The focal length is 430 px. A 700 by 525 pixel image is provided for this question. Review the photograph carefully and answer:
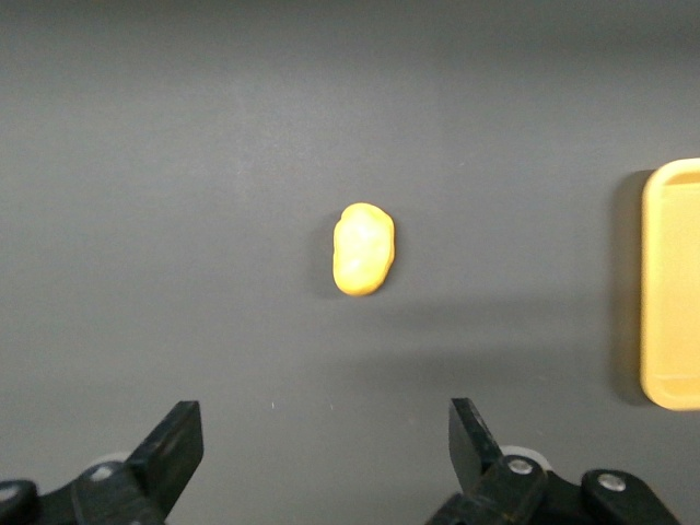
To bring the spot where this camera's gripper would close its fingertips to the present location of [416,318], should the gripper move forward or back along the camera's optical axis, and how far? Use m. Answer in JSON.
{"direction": "forward", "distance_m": 0.305}

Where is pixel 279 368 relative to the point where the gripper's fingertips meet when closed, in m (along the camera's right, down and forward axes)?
(-0.073, 0.051, 0.313)

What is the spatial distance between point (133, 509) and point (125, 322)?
442 mm

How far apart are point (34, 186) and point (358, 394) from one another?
1.388ft

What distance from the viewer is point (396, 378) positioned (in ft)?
1.563

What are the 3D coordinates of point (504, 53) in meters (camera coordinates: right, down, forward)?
(0.158, -0.223, 0.438)

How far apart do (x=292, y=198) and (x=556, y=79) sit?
0.997ft

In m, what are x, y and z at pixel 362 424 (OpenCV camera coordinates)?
(0.010, 0.180, 0.483)

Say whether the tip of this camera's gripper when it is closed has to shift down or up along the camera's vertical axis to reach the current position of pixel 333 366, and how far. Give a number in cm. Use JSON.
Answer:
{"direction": "down", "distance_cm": 5.0}

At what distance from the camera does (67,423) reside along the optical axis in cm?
48.7

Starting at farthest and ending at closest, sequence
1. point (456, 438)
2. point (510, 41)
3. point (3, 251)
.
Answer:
point (3, 251), point (510, 41), point (456, 438)

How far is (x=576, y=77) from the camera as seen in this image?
44.0cm

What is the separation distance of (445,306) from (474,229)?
90mm

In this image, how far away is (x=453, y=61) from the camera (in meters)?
0.440

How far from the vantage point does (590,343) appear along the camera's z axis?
469mm

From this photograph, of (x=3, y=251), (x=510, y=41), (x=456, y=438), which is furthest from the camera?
(x=3, y=251)

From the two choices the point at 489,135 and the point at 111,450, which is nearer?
the point at 489,135

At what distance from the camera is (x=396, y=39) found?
0.438 meters

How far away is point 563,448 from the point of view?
1.585 feet

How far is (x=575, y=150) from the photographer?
1.467 feet

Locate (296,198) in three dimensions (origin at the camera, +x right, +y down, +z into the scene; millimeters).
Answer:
(-61, -74, 457)

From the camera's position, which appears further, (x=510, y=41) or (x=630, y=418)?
(x=630, y=418)

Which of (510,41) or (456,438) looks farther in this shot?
(510,41)

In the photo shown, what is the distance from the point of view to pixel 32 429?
0.488 metres

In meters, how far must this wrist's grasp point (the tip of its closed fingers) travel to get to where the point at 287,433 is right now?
0.352

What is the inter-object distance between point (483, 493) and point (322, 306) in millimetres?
381

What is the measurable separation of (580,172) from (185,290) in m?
0.447
